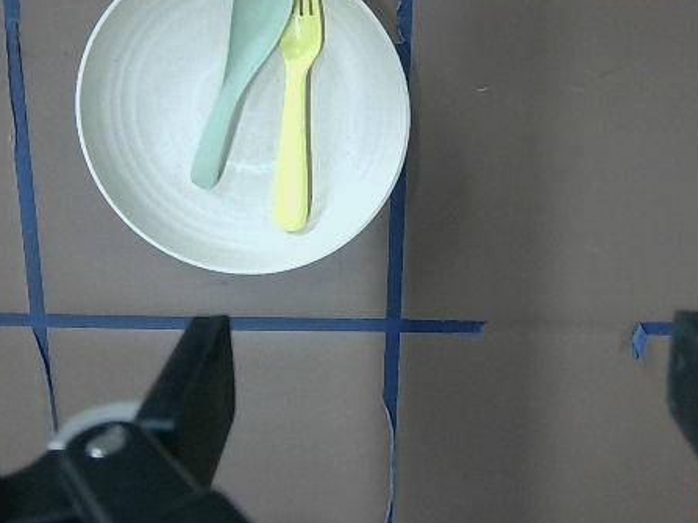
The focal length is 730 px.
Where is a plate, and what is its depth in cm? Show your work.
Pixel: (156, 49)
Edge pixels: (91, 35), (393, 185)
Span in pixels = sqrt((393 - 91)**2 + (185 - 35)**2) = 337 px
Physical span ~ 19.9 cm
Depth = focal length * physical span / span in pixels = 730 * 19.9 / 337 = 43.1 cm
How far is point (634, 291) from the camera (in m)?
0.498
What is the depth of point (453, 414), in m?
0.517
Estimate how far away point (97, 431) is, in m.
0.100
